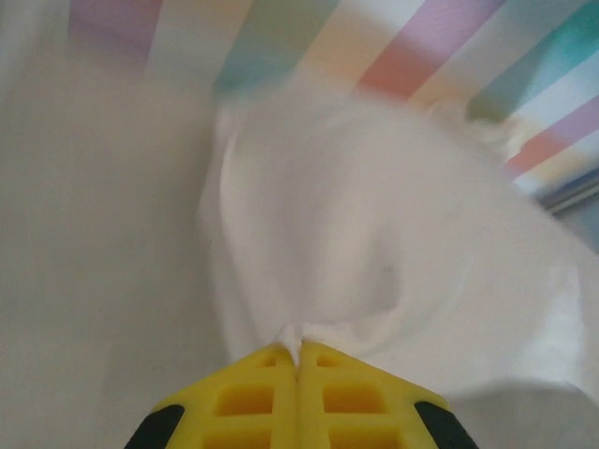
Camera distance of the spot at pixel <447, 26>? 453 mm.
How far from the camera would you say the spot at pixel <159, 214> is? 368 mm.
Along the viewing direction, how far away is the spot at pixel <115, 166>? 366 mm.
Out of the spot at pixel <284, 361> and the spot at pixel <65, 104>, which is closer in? The spot at pixel <284, 361>.
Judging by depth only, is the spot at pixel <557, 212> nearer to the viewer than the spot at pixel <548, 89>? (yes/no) No.
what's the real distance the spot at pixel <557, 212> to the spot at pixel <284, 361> 948 mm.
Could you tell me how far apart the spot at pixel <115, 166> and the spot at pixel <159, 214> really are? 65 mm.
